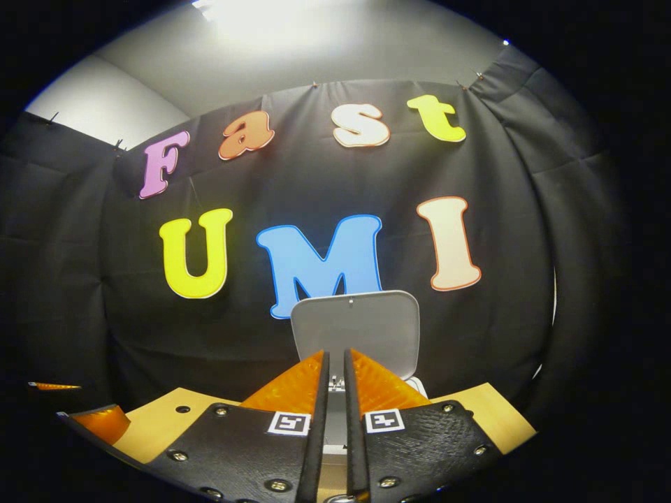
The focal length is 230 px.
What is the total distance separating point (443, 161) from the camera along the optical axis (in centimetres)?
61.1

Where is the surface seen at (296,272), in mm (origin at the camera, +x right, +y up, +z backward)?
(-104, -65, -587)

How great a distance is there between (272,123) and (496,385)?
1359mm

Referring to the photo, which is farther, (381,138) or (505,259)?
(381,138)

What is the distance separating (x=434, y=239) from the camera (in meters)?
0.58

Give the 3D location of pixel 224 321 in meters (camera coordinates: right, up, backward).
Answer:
(-0.336, -0.236, -0.584)

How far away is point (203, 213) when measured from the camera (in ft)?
2.03

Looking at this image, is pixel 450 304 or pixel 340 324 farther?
pixel 450 304

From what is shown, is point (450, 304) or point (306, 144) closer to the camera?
point (450, 304)

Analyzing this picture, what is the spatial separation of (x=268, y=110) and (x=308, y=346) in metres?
0.90

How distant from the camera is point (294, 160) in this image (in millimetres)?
632

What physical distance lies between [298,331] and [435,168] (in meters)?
0.64

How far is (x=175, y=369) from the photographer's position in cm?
56.3

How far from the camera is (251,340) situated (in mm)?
576

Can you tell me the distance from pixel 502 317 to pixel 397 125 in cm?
81.1

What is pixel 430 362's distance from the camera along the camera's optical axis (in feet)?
1.78

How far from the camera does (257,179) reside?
62.8 cm
